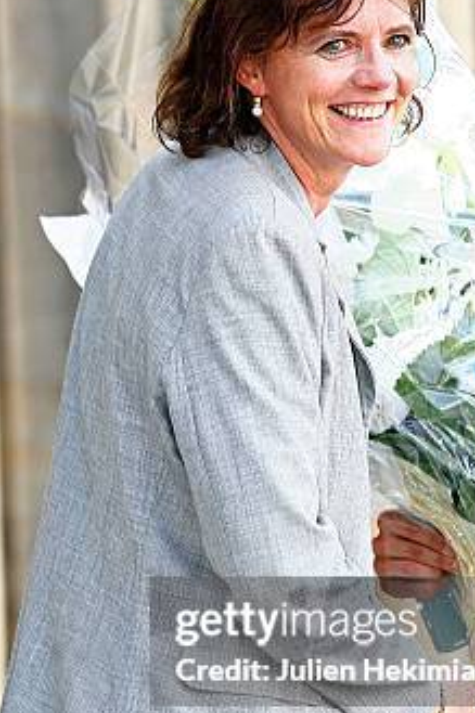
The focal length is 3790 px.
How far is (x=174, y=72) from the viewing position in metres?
4.19

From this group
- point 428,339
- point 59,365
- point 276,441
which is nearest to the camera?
point 276,441

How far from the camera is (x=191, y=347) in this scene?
3.75 metres

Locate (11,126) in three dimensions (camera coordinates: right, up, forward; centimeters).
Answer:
(-58, 59, 982)

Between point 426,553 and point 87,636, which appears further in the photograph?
point 426,553

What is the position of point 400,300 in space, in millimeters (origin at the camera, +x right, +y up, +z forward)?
(203, 70, 4734)

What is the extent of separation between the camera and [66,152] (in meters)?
10.0

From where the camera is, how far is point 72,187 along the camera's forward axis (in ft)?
32.6

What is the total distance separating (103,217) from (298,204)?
1.19 meters

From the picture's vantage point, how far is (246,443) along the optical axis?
12.1 feet

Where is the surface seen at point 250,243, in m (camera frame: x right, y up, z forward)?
(0.01, 0.11, 3.77)

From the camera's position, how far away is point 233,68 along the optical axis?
4.07 meters

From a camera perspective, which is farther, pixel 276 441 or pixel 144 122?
pixel 144 122

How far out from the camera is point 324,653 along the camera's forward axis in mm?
3772

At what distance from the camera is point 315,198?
4.14m

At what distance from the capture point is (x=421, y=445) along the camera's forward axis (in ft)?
15.2

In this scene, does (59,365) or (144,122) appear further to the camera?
(59,365)

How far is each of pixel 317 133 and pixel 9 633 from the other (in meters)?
6.29

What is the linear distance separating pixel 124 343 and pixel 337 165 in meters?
0.39

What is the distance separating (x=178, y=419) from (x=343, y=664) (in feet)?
0.98

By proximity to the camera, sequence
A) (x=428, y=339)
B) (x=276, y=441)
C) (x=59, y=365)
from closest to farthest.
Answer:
(x=276, y=441), (x=428, y=339), (x=59, y=365)

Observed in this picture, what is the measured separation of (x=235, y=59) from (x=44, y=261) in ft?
19.3

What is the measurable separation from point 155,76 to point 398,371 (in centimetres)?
94
